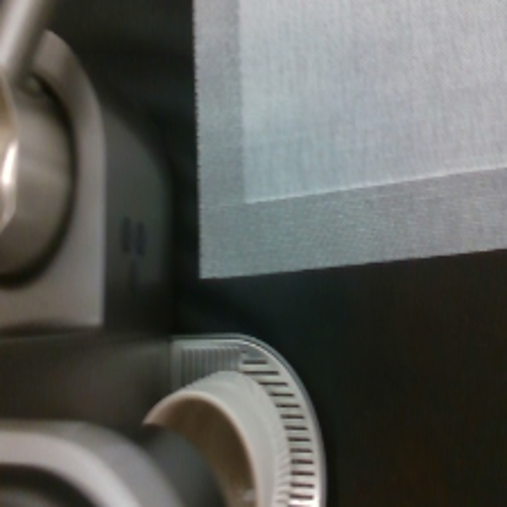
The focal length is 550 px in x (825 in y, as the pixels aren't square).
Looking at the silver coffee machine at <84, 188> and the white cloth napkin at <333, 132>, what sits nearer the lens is the silver coffee machine.
